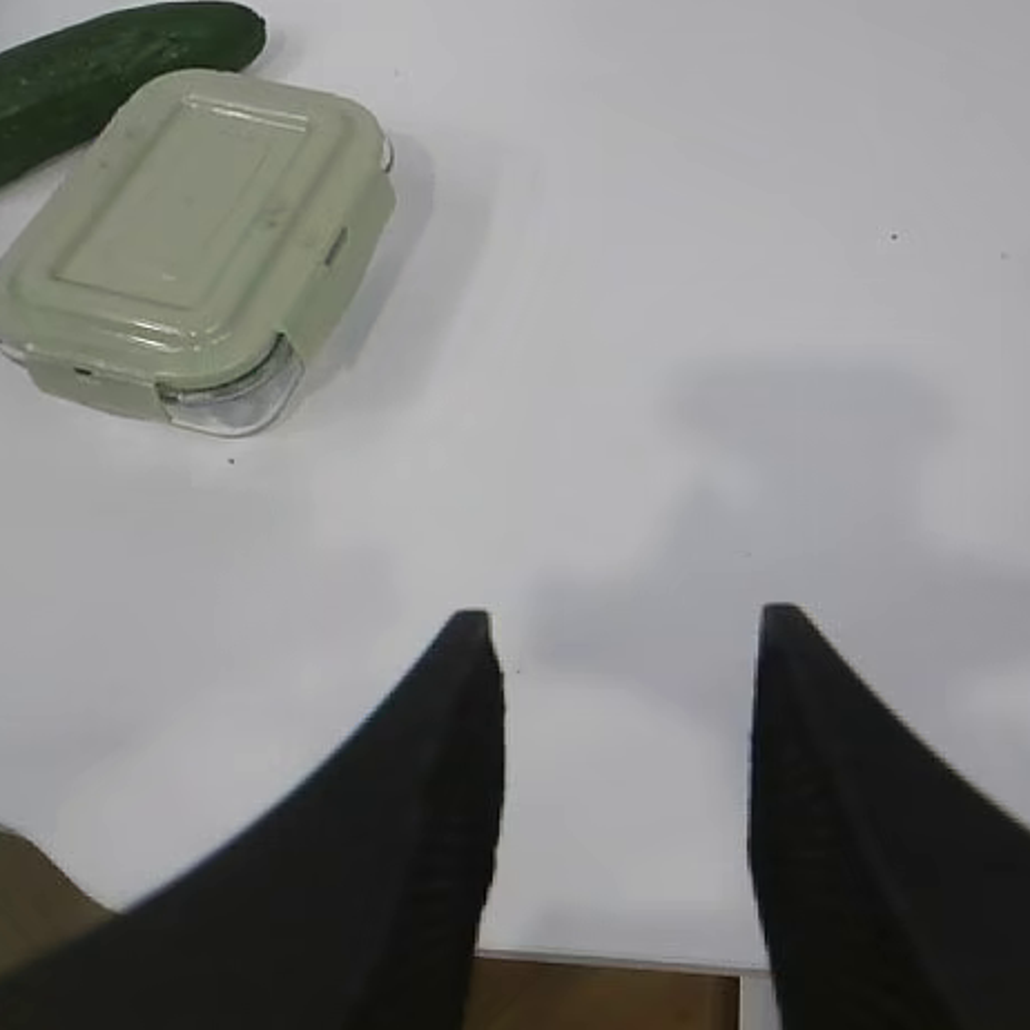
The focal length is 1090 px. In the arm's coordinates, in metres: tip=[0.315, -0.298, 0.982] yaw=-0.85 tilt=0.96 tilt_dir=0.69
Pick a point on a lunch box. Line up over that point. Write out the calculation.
Lunch box: at (186, 246)
Where the gripper would land: (576, 938)
Gap right in the picture ≈ -0.132 m
Gap up in the picture ≈ 0.210 m
Picture right, in the arm's axes = (cos(yaw), sin(yaw)) = (cos(-0.85), sin(-0.85)) = (0.660, -0.751)
Picture up, in the arm's axes = (-sin(yaw), cos(yaw)) = (0.751, 0.660)
Move = gap right × picture right + gap up × picture up = -0.132 × (0.660, -0.751) + 0.210 × (0.751, 0.660) = (0.071, 0.238) m
Goal = tip + move = (0.315, -0.298) + (0.071, 0.238) = (0.386, -0.060) m
Distance to move = √(0.071² + 0.238²) = 0.248 m
Lined up already (within 0.02 m)? 0.248 ≥ 0.02, so no
